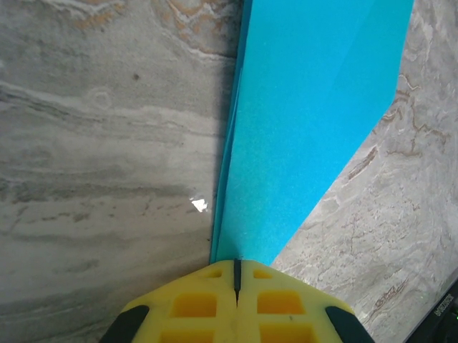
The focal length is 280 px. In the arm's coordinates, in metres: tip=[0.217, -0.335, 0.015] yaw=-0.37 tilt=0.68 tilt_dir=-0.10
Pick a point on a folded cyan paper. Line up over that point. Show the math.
Folded cyan paper: at (308, 121)
Going straight down, the gripper lands at: (231, 273)
Error right in the image ~ 0.032 m
Error up in the image ~ 0.049 m
Image right, in the arm's axes = (cos(yaw), sin(yaw)) = (cos(-0.37), sin(-0.37)) = (0.932, -0.362)
Image up, in the arm's axes = (-sin(yaw), cos(yaw)) = (0.362, 0.932)
Move = error right * image right + error up * image up = 0.032 * (0.932, -0.362) + 0.049 * (0.362, 0.932) = (0.048, 0.034) m
Goal = tip + move = (0.217, -0.335) + (0.048, 0.034) = (0.265, -0.301) m
Distance to move = sqrt(0.048**2 + 0.034**2) = 0.059 m
Lined up before moving (within 0.02 m)? 0.059 >= 0.02, so no
